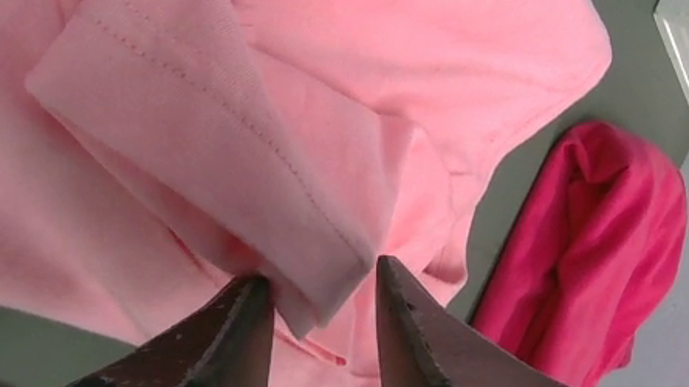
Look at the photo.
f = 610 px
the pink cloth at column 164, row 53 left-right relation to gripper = Left.
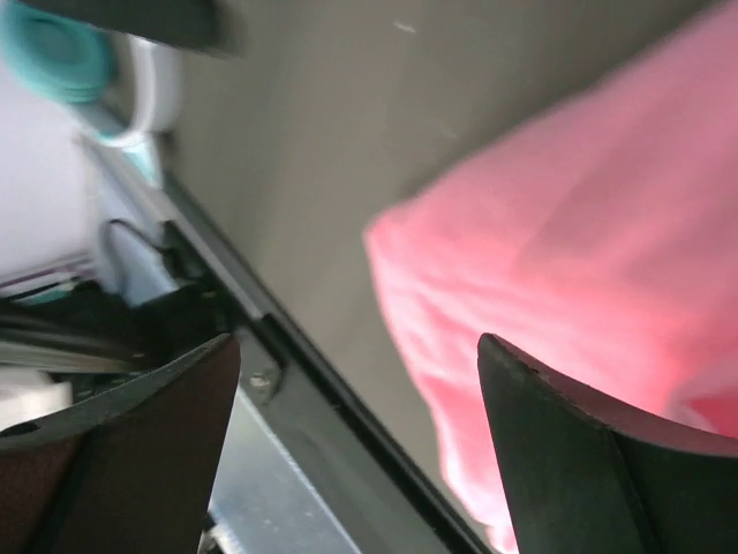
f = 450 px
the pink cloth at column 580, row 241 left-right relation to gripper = Right.
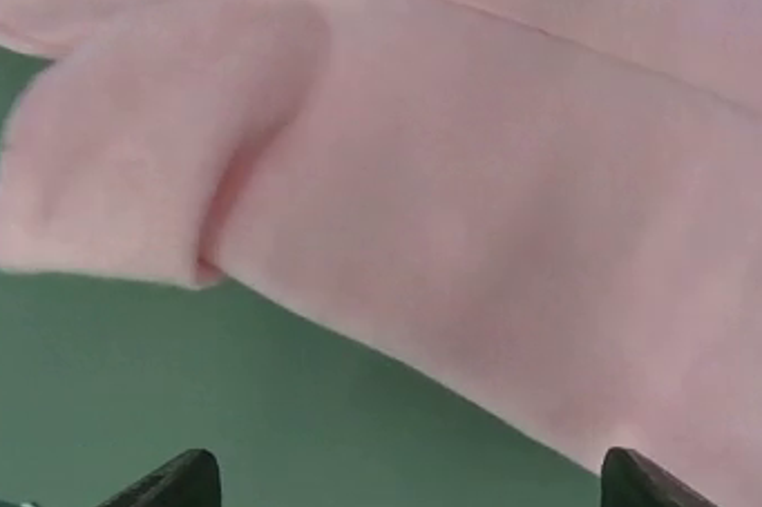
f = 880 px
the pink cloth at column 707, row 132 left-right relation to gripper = Right.
